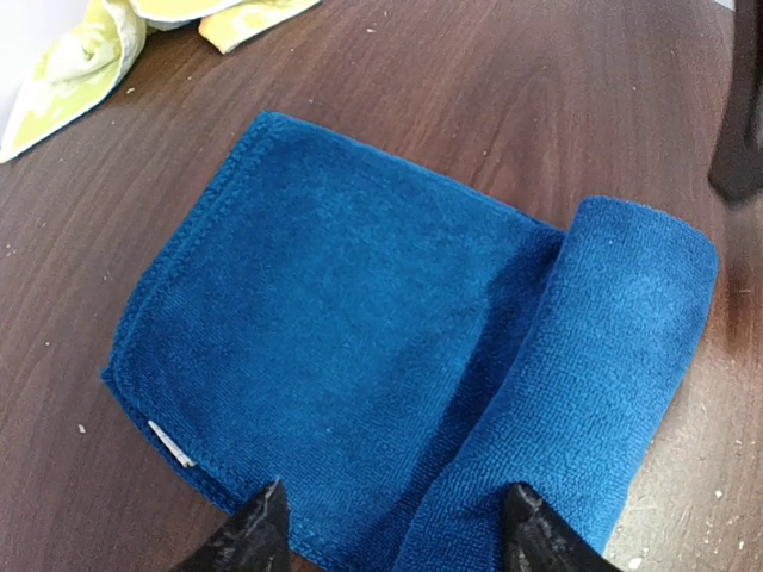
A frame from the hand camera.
### To bring the cloth at (x=88, y=62) to the blue towel at (x=353, y=328), should the robot move it toward the left or the right side of the image?
right

### Seen from the camera, does the cloth at (x=88, y=62) have to move closer or farther to get over to the blue towel at (x=353, y=328)?
closer

